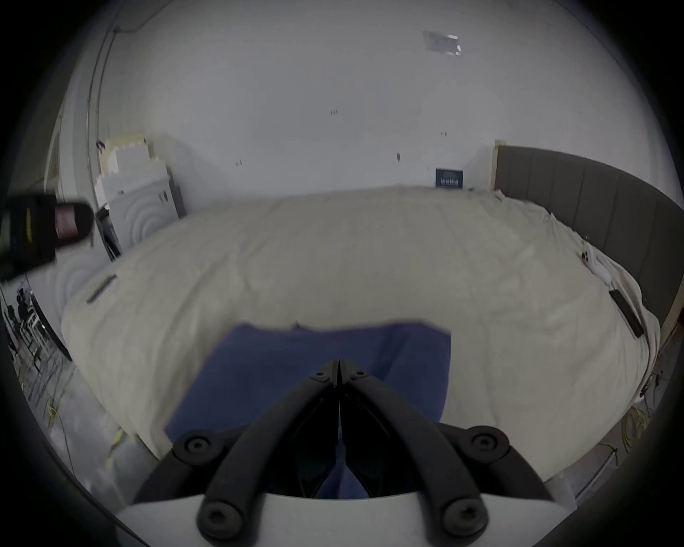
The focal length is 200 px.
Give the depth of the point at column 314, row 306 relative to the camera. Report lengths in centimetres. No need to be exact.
Depth: 25 centimetres.
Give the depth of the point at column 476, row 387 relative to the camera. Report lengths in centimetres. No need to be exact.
Depth: 15 centimetres.
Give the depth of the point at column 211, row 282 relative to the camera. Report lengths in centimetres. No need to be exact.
Depth: 30 centimetres.
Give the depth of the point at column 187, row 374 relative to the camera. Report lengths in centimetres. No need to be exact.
Depth: 17 centimetres.
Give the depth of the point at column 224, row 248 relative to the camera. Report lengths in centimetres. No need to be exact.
Depth: 40 centimetres.
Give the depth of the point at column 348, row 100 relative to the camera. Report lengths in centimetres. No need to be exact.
Depth: 83 centimetres.
